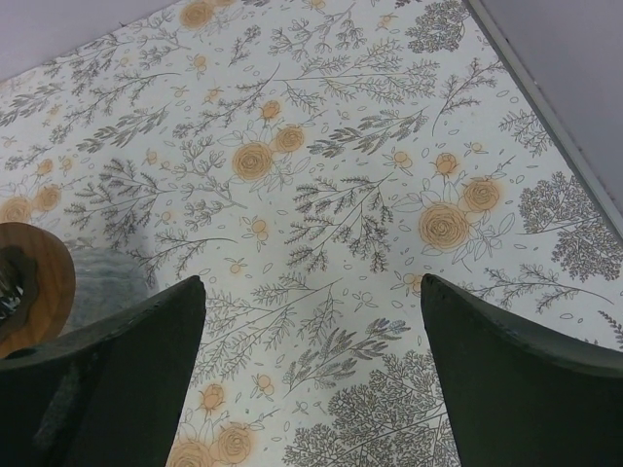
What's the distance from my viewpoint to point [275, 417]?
I'd say 29.6cm.
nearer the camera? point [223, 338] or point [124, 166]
It's point [223, 338].
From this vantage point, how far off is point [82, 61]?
That's 43.7cm.
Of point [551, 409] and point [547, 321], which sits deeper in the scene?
The more distant is point [547, 321].
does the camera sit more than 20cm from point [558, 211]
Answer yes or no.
Yes
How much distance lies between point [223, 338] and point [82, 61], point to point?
My estimate is 36.6cm.
